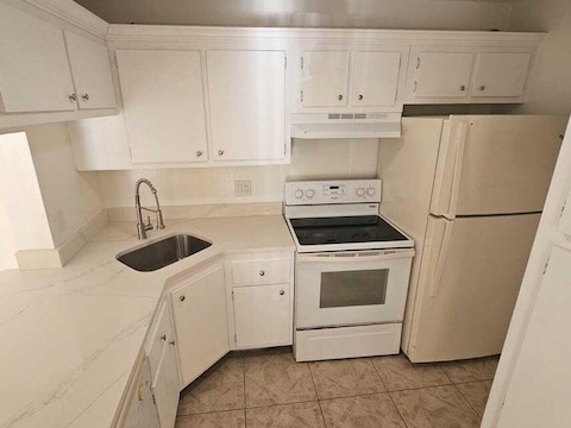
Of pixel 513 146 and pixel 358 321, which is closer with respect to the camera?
pixel 513 146

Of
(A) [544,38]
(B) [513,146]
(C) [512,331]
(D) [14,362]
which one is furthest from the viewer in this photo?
(A) [544,38]

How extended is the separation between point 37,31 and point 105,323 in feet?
3.59

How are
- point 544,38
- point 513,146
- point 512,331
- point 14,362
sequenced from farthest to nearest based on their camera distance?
point 544,38, point 513,146, point 512,331, point 14,362

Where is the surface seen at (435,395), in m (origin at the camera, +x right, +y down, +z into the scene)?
(0.94, 1.14, 1.97)

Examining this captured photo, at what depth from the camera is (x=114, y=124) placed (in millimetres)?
1802

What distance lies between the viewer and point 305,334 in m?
2.09

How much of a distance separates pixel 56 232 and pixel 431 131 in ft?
6.87

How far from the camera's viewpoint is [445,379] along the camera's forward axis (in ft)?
6.83

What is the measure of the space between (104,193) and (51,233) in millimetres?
717

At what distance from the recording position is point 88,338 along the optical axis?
1096mm

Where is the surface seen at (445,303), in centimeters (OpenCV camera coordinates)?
(100, 57, 197)

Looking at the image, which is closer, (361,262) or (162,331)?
(162,331)

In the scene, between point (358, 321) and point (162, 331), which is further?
point (358, 321)

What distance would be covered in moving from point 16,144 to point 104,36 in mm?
728

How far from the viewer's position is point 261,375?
2.08 metres

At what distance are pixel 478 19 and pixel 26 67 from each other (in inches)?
107

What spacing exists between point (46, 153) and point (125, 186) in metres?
0.67

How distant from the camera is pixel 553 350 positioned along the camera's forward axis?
109cm

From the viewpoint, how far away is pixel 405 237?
79.4 inches

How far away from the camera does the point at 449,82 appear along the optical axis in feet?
6.59

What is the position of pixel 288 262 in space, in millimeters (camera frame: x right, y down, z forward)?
(16, 307, 1966)

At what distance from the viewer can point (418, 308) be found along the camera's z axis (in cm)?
201
